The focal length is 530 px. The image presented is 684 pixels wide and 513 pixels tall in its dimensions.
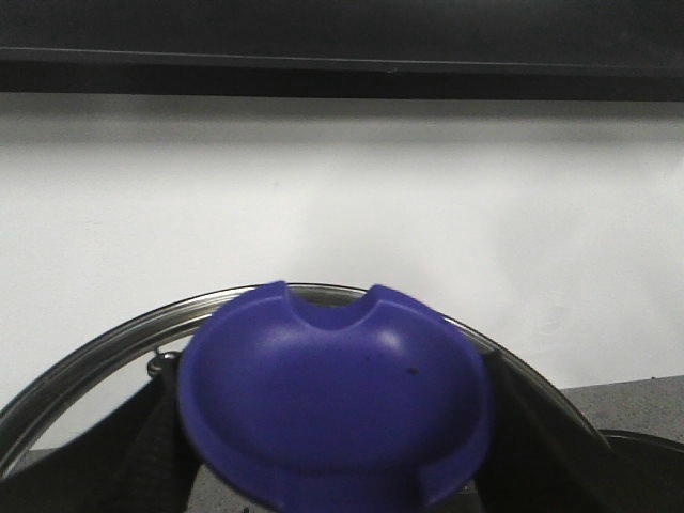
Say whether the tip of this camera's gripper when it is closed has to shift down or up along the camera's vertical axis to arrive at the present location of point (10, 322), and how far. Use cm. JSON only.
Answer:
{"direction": "down", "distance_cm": 3.0}

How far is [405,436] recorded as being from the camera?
0.103 metres

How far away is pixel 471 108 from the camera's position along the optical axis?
1.317 ft

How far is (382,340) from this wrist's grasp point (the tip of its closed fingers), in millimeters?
14

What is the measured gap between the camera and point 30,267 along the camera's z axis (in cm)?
37.4

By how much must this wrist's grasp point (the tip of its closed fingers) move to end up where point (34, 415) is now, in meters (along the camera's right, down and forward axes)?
(-0.088, 0.018, 0.036)

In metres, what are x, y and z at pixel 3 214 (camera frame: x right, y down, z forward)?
(-0.226, -0.014, 0.356)

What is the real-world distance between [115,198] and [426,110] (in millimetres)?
232

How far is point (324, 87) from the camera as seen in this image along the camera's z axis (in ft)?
1.003

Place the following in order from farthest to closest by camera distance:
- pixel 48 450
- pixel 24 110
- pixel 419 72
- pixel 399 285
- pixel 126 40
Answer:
1. pixel 399 285
2. pixel 24 110
3. pixel 419 72
4. pixel 126 40
5. pixel 48 450

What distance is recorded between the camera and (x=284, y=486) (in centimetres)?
8.5

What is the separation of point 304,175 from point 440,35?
0.137 meters

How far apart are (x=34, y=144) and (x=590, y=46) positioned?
364 millimetres

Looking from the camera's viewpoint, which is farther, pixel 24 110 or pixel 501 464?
pixel 24 110

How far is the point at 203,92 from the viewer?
11.57 inches

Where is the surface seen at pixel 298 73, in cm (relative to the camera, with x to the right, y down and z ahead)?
(-2.5, -9.1, 29.6)

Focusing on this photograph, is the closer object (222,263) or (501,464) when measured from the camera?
(501,464)

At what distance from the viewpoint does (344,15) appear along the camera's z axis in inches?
12.04

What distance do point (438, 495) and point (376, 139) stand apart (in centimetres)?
32.8

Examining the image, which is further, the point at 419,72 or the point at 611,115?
the point at 611,115

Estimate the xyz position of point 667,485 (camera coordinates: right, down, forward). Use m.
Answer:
(0.046, 0.036, 0.075)

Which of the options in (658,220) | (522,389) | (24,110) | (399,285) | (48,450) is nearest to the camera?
(48,450)

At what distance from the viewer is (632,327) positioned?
20.90 inches

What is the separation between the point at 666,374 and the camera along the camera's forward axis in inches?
22.57

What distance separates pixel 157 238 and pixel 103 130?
0.083 metres

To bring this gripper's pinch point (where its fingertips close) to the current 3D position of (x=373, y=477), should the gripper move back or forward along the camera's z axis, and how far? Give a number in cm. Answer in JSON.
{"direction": "back", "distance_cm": 2.5}

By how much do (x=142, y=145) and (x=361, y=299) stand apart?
0.917ft
